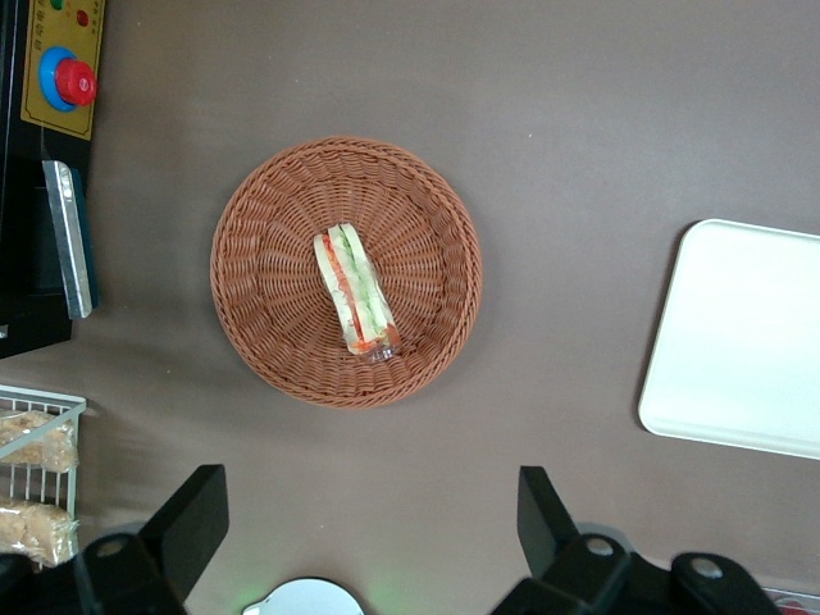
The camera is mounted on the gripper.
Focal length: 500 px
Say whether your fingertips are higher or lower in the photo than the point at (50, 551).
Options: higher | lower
higher
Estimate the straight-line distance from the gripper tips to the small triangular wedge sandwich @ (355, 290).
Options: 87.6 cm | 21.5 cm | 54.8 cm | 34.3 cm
34.3 cm
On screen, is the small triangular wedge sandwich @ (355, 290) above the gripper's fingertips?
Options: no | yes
yes
